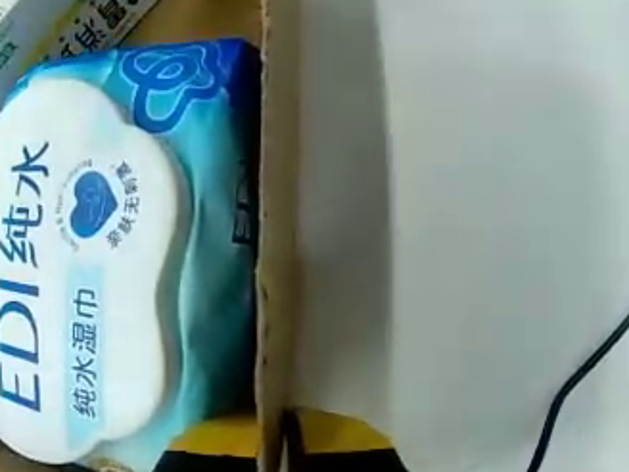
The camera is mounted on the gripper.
Please compute the straight-line distance between the spot at pixel x=388, y=217 and the white table at x=459, y=112. Measure in centimeters. Format: JSON
Answer:
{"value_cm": 5.1}
From where this photo was taken, how far away is the white table at x=459, y=112, in centimeters? Format: JSON
Answer:
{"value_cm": 14.6}
depth of the spot at pixel x=474, y=446
Measure in centimeters. Format: JSON
Answer:
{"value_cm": 13.1}
What distance separates the spot at pixel x=330, y=428 from the camera, in centimeters? Format: JSON
Answer:
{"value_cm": 9.2}
